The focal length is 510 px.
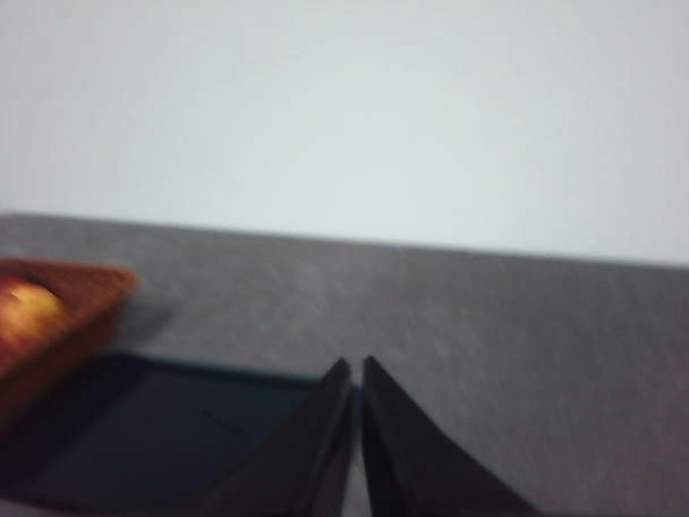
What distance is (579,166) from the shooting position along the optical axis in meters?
0.668

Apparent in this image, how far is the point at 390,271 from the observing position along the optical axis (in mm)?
685

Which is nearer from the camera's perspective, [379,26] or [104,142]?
[379,26]

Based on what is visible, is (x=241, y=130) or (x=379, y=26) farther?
(x=241, y=130)

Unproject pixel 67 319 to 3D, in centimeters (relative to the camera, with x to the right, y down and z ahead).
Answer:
(-24.0, 5.3, 45.1)

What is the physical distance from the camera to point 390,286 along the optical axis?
2.116 feet

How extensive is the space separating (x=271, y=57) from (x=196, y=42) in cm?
11.3

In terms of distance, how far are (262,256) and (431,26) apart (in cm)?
38.1

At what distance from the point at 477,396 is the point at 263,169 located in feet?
1.602

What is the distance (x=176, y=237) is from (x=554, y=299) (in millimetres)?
562

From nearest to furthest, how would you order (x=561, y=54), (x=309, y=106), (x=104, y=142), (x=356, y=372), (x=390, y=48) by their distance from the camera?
(x=356, y=372) < (x=561, y=54) < (x=390, y=48) < (x=309, y=106) < (x=104, y=142)

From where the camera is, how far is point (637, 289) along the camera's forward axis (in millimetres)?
630

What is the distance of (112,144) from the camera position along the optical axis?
0.834m

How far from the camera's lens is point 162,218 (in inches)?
34.08

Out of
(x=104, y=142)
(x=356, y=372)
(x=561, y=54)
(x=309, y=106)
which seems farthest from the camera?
(x=104, y=142)

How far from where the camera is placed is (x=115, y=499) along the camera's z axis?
13.64 inches

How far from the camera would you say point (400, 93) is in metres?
0.688

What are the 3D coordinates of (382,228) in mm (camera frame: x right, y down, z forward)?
(58, -46, 772)

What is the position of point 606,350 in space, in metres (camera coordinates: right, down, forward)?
(0.261, 0.092, 0.507)

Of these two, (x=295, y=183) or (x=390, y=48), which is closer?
(x=390, y=48)

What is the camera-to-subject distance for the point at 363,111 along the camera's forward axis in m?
0.711

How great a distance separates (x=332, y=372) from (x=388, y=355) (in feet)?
1.308

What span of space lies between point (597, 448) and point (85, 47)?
2.754ft
